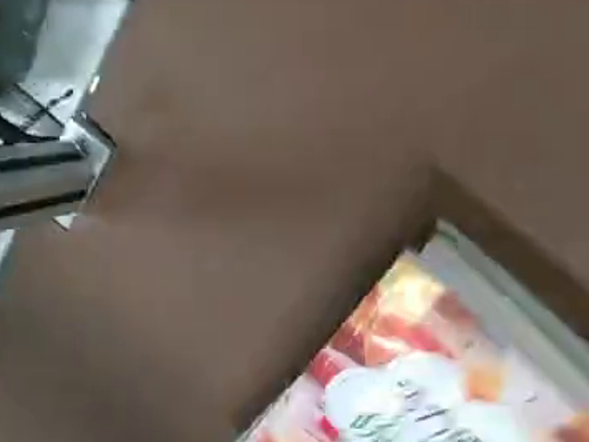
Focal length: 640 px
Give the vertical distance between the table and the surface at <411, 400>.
5.4 centimetres
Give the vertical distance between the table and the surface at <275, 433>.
4.8 centimetres
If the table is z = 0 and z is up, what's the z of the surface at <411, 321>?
5.2 centimetres
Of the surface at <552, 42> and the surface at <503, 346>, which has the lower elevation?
the surface at <552, 42>
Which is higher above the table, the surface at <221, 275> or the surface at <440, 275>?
the surface at <440, 275>
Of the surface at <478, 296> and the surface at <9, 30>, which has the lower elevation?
the surface at <9, 30>
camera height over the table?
37.8 centimetres
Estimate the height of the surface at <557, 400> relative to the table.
5.4 centimetres
